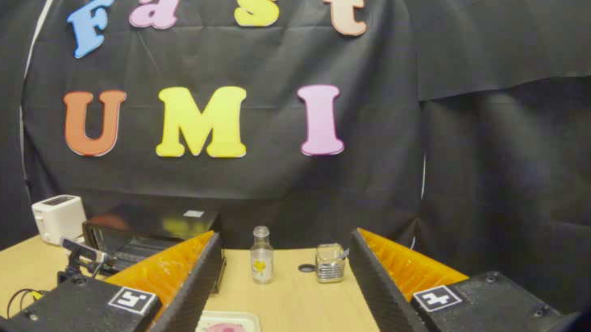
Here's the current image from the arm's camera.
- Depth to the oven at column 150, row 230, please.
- Around 55.2 cm.
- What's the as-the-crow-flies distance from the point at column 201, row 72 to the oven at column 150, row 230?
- Around 72.3 cm.
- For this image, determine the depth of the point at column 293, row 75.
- Around 100.0 cm.
